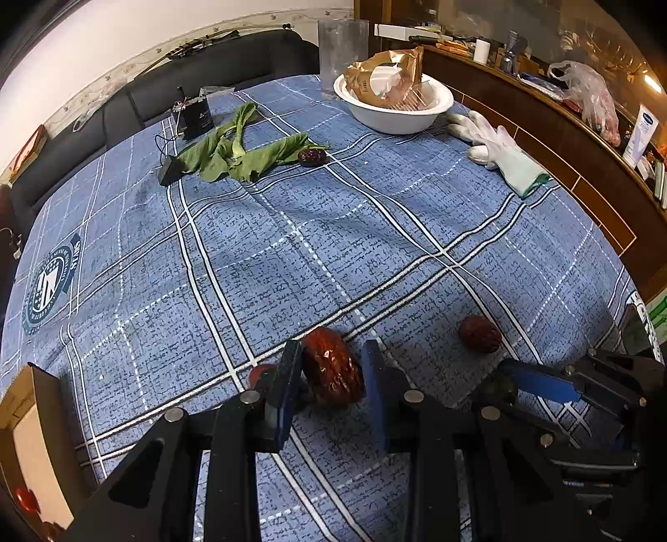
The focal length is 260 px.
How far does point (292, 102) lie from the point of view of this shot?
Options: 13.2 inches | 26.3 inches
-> 13.2 inches
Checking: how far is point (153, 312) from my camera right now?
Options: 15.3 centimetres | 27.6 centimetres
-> 15.3 centimetres
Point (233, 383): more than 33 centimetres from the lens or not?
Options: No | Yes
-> No
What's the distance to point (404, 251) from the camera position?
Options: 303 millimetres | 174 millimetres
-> 174 millimetres
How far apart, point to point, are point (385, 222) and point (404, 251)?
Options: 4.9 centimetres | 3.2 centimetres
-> 3.2 centimetres
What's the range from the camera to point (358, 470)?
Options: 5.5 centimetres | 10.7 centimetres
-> 10.7 centimetres
